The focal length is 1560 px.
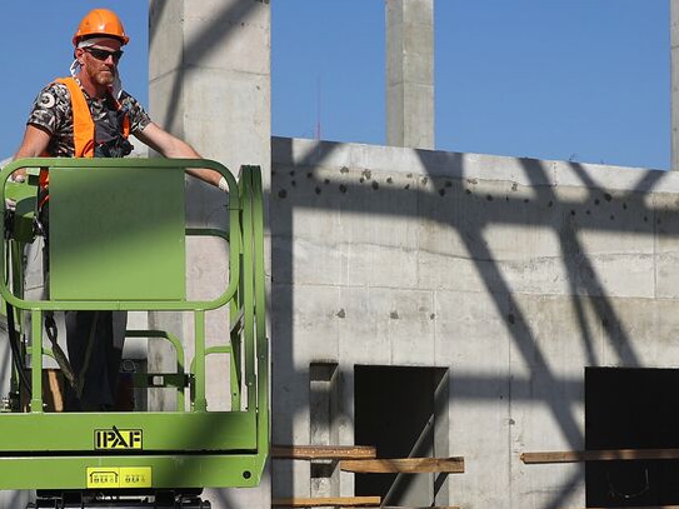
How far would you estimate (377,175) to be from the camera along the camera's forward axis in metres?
16.9

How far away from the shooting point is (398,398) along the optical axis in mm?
22167

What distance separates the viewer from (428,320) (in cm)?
1709

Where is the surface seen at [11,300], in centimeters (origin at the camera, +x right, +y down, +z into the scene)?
(-129, 18, 628)

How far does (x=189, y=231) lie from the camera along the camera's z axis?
21.6 feet

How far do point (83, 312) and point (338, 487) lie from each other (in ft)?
32.4

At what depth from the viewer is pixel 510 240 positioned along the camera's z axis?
693 inches

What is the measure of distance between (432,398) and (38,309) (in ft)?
46.5

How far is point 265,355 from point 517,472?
11.3 m

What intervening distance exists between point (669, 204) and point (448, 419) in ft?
12.9

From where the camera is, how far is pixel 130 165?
20.7 feet

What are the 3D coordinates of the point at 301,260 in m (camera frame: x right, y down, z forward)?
(-0.39, 0.07, 16.41)

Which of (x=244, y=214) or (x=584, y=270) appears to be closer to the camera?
(x=244, y=214)

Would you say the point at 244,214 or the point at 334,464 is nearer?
the point at 244,214

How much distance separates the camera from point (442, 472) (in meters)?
15.5

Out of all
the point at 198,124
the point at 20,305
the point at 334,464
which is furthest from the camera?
the point at 334,464

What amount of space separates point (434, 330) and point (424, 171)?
1754 millimetres

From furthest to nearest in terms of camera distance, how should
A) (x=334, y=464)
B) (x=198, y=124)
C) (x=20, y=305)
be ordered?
(x=334, y=464) → (x=198, y=124) → (x=20, y=305)

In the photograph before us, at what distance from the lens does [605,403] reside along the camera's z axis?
25364 mm

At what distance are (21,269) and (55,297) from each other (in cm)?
71

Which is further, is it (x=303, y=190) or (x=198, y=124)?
(x=303, y=190)

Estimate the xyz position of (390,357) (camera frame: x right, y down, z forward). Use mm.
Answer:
(557, 1110, 16851)

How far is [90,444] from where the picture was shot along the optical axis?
248 inches
